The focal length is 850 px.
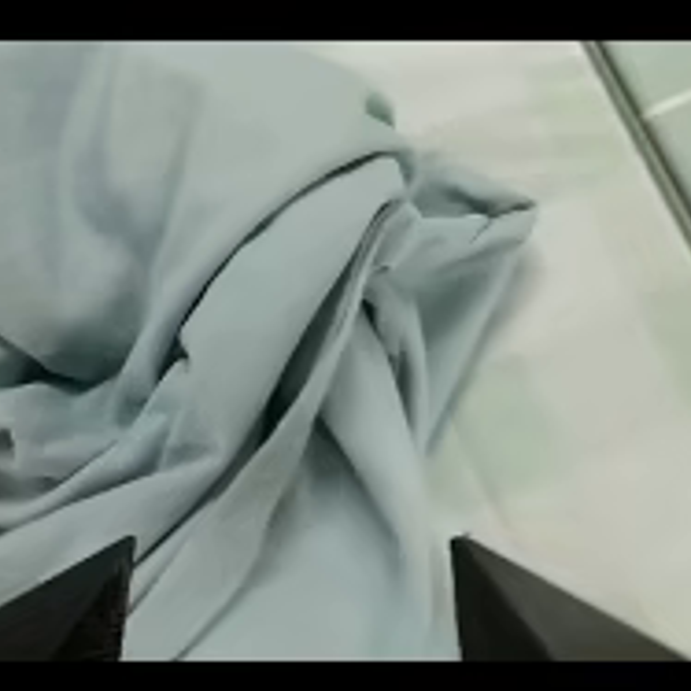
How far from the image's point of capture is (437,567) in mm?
298

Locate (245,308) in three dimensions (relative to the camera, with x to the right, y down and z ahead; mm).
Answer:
(-35, -13, 300)

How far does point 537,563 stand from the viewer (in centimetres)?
30.8

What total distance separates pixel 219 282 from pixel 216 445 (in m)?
0.059

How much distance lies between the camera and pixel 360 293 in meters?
0.302

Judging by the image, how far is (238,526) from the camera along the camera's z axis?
11.70 inches

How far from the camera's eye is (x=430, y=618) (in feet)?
0.954

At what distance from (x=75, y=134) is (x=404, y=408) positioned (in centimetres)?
16.3

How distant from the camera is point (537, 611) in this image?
0.497 ft

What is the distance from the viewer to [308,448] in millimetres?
307

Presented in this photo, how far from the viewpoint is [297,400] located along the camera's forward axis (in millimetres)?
299

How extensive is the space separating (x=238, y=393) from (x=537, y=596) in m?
0.160

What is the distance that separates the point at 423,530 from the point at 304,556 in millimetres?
44

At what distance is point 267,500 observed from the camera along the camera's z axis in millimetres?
299

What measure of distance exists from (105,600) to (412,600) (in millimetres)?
151

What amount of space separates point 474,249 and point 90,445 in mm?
157

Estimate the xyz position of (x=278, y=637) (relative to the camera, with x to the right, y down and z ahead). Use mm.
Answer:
(-24, 104, 295)

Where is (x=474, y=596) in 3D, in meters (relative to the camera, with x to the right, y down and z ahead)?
(0.027, 0.053, 0.177)
